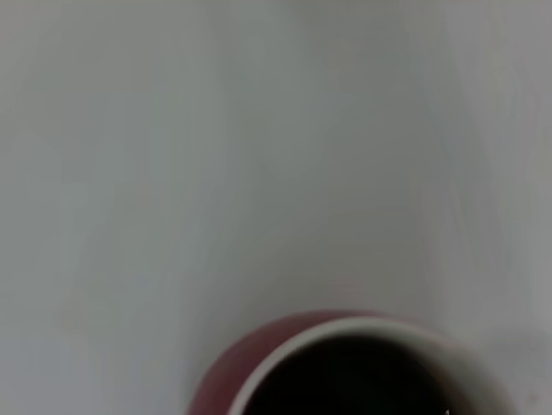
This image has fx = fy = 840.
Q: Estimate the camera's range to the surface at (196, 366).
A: I'd estimate 28.5 cm.
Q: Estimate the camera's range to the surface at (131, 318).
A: I'd estimate 28.5 cm.
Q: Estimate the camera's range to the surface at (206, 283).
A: I'd estimate 29.1 cm.
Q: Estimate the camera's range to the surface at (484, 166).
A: I'd estimate 31.6 cm.
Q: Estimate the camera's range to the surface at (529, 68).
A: I'd estimate 32.8 cm.
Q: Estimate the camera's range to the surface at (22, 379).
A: I'd estimate 27.5 cm.
